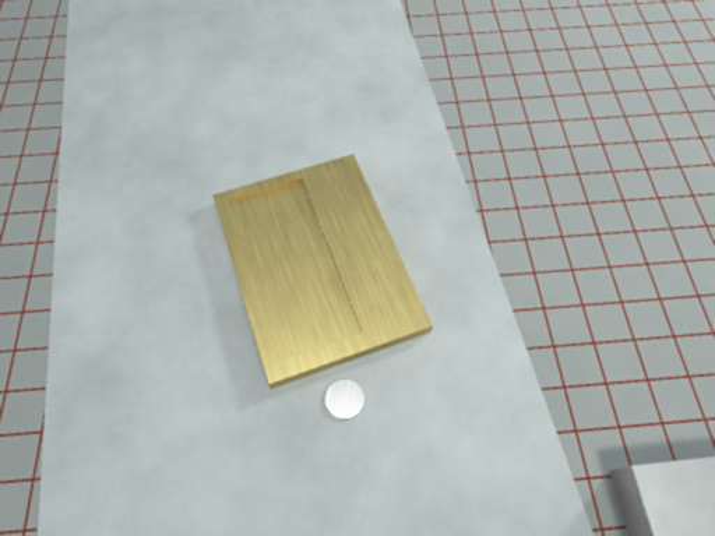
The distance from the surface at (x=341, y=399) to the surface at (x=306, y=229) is 11.0 cm.
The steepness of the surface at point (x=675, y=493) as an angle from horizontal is 0°.
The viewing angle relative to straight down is 27°.
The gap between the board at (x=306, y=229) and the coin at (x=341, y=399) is 0.9 cm.
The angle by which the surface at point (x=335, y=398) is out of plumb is 90°.
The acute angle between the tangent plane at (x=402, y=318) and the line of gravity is 90°.
